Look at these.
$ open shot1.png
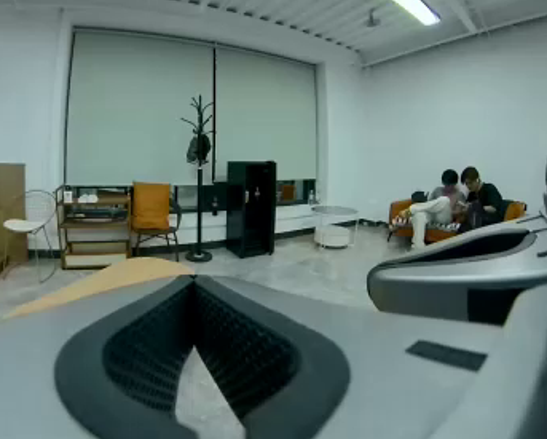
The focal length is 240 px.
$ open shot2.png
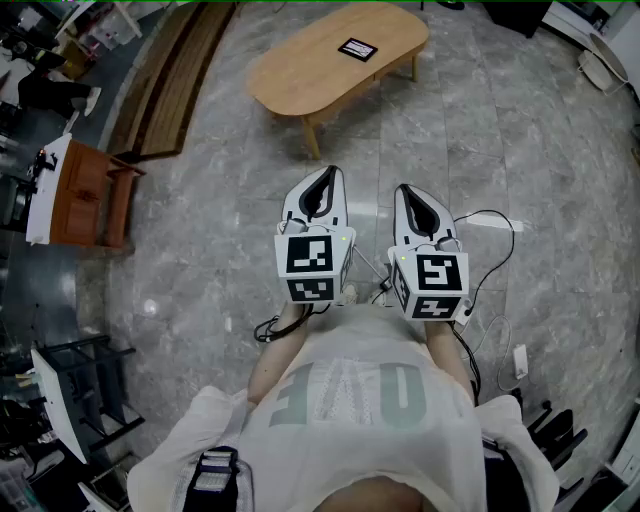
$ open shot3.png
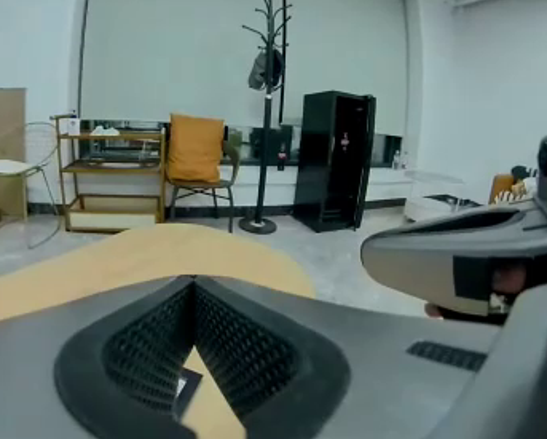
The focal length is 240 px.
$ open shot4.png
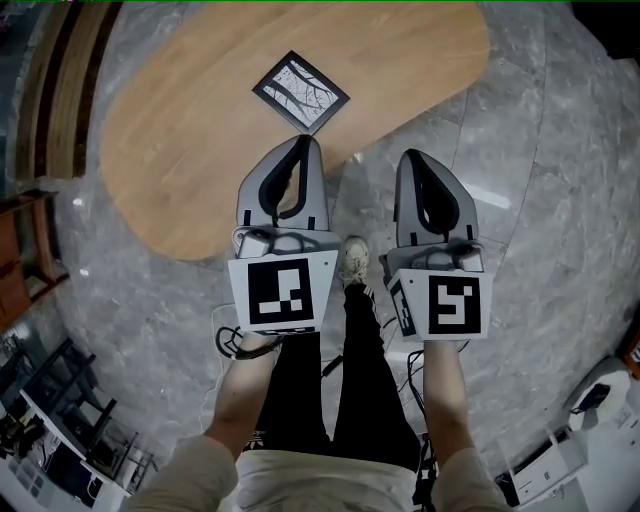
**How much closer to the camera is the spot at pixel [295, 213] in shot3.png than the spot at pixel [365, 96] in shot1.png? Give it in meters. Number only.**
1.90

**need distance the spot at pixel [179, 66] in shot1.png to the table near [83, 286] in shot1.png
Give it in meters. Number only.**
2.61

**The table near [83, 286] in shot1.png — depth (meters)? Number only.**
0.94

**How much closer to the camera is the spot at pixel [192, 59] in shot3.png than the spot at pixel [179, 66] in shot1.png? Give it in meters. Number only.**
0.76

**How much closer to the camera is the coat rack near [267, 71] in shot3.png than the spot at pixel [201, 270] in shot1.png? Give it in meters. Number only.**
0.83

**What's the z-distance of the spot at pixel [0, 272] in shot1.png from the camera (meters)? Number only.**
1.32

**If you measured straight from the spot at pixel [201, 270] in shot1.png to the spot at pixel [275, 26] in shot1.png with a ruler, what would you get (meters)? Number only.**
3.21

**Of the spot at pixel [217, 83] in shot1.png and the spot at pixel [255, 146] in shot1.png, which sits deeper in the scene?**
spot at pixel [255, 146] in shot1.png

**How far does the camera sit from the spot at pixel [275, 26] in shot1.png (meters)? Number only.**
2.68

